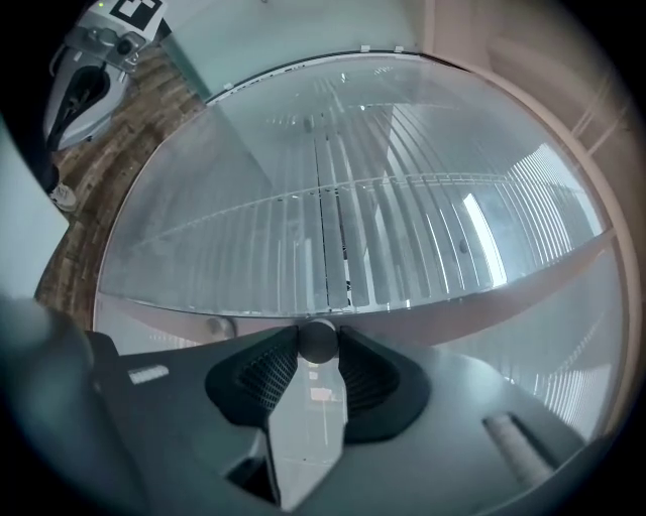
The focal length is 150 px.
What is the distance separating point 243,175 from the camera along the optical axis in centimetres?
23.0

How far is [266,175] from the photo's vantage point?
21.7 centimetres

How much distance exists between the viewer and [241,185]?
22.0 cm

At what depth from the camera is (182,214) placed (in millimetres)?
234

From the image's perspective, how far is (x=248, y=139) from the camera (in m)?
0.285

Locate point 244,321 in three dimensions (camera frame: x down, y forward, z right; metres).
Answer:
(0.063, 0.126, -0.070)

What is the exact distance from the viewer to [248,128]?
31.2cm

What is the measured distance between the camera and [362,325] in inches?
4.57

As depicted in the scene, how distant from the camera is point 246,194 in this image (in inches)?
8.25

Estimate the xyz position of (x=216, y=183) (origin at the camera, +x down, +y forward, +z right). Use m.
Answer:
(-0.135, 0.241, -0.197)

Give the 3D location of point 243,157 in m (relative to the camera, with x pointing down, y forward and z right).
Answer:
(-0.194, 0.254, -0.153)

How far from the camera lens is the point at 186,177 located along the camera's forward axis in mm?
289
